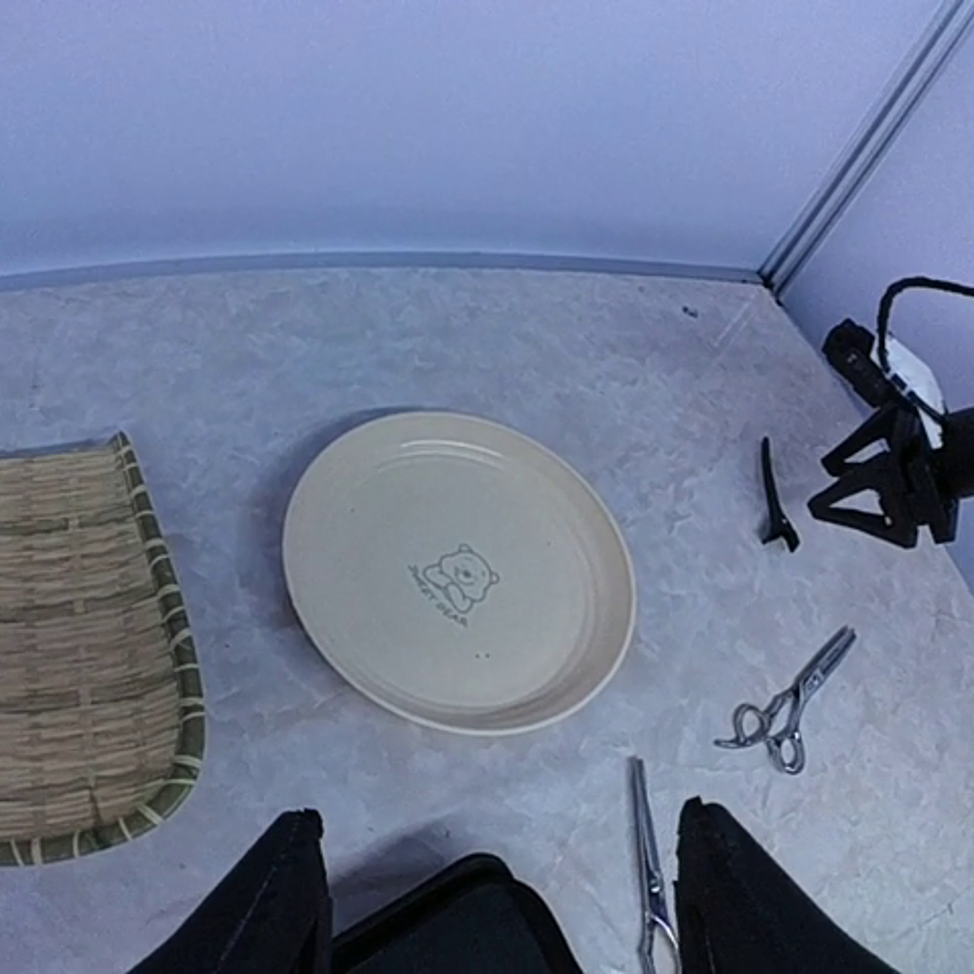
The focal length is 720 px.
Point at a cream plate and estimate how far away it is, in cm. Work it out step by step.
Pixel: (461, 579)
Edge pixels: (295, 492), (621, 655)
Span in the image = sqrt((621 - 295)^2 + (655 - 492)^2) = 364 px
True span ≈ 19.7 cm
Distance from the camera = focal length * true span / span in the image = 720 * 19.7 / 364 = 39.0 cm
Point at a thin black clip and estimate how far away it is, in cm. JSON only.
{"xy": [778, 528], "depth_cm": 51.1}
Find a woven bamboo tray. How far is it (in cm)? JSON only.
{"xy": [29, 680], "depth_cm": 28.2}
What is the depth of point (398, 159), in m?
0.512
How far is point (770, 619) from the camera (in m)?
0.467
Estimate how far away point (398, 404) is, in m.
0.467
